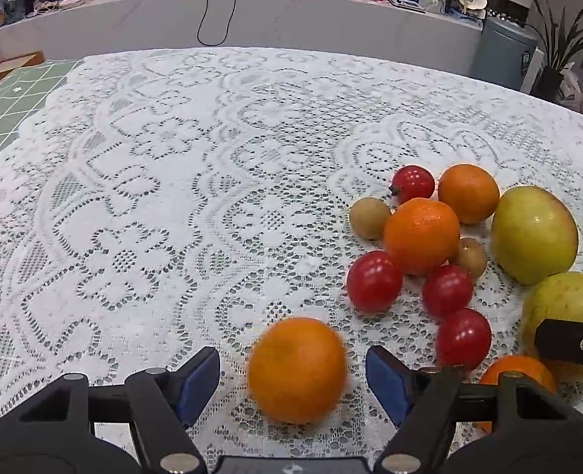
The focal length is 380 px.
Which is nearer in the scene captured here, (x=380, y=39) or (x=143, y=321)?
(x=143, y=321)

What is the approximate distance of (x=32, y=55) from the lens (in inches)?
54.65

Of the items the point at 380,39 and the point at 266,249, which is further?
the point at 380,39

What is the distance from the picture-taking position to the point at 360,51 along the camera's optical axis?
5.102 feet

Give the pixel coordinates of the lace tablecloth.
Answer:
(149, 209)

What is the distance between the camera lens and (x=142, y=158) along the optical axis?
0.287 metres

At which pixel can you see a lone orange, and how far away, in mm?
(296, 371), 136 mm

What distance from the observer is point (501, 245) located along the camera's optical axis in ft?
0.710

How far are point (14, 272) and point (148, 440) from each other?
0.205m

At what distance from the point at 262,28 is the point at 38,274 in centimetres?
157.8

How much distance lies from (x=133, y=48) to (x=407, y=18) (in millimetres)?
1243

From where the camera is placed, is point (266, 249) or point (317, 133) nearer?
point (266, 249)

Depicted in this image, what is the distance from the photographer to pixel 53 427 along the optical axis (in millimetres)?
60

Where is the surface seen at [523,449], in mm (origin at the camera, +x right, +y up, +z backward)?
(45, -40, -54)

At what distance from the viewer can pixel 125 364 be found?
0.169m

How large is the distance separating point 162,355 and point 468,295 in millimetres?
168

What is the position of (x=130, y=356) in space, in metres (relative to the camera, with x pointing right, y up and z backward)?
(-0.082, -0.060, -0.173)

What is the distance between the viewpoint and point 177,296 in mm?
200

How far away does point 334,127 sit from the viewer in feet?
1.118
